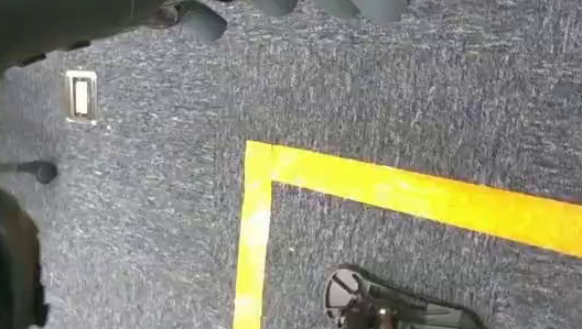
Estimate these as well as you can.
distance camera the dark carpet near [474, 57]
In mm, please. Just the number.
546
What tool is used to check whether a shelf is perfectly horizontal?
A spirit level
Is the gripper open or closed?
It looks open
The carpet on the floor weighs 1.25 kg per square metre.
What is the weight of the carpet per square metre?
1.25 kg
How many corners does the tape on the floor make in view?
One
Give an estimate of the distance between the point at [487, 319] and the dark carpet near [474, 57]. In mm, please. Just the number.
314
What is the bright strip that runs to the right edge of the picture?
Yellow floor tape
